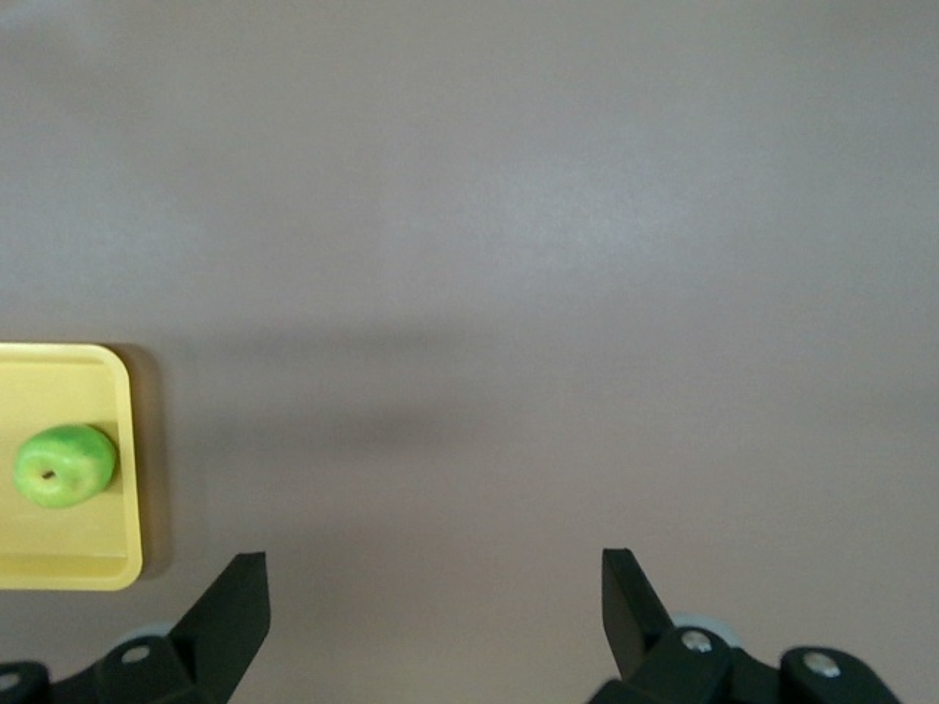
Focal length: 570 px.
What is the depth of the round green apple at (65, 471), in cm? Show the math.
Real size ~ 7.8 cm
Opposite edges: (65, 426), (65, 506)
Size in the image = 506 - 426 = 80 px
Depth = focal length * real size / size in the image = 570 * 7.8 / 80 = 55.6 cm
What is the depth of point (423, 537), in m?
0.615
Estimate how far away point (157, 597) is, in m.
0.633
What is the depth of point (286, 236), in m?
0.569
